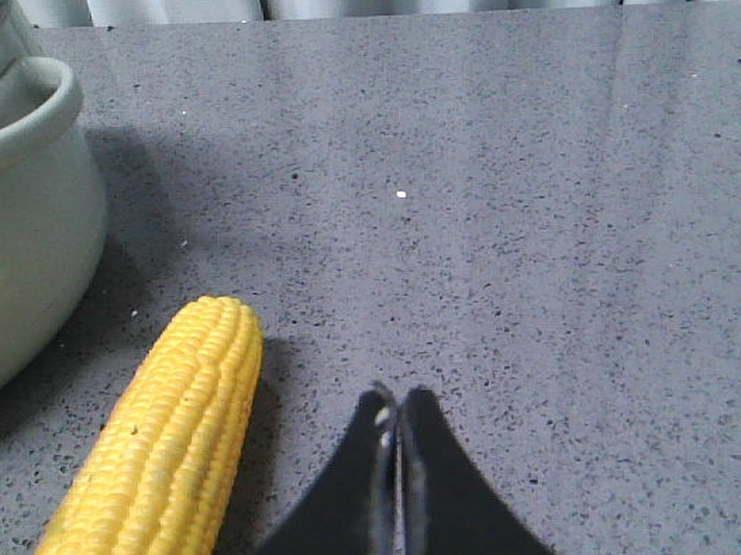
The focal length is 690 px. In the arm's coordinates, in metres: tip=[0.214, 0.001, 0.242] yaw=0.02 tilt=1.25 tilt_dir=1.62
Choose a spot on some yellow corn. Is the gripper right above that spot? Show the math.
Yellow corn: at (128, 540)
Going straight down, the gripper lands: below the image
Error right in the image ~ -0.082 m
Error up in the image ~ 0.031 m
Image right, in the arm's axes = (cos(yaw), sin(yaw)) = (cos(0.02), sin(0.02)) = (1.000, 0.020)
Image up, in the arm's axes = (-sin(yaw), cos(yaw)) = (-0.020, 1.000)
Move = error right * image right + error up * image up = -0.082 * (1.000, 0.020) + 0.031 * (-0.020, 1.000) = (-0.083, 0.029) m
New position = tip + move = (0.214, 0.001) + (-0.083, 0.029) = (0.131, 0.030) m
Distance to move = sqrt((-0.083)**2 + 0.029**2) = 0.088 m
Lined up (within 0.02 m)? 0.088 >= 0.02, so no
